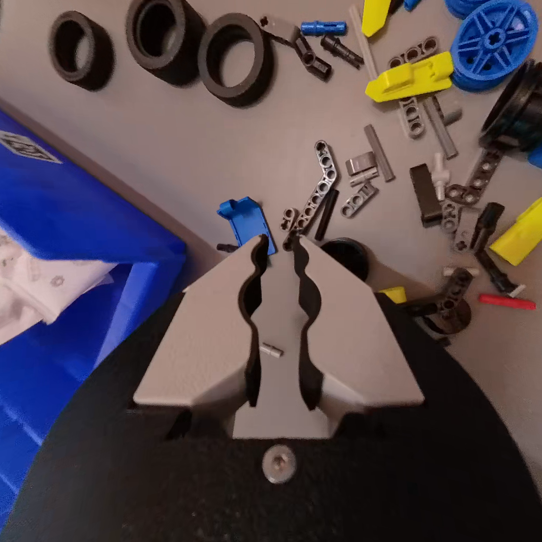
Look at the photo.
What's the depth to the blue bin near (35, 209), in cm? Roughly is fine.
14 cm
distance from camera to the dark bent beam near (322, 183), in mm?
163 mm
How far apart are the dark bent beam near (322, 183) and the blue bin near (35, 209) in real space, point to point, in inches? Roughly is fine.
6 in
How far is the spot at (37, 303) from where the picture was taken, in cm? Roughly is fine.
18 cm
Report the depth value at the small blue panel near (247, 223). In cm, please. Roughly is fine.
19 cm
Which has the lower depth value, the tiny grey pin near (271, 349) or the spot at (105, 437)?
The spot at (105, 437)
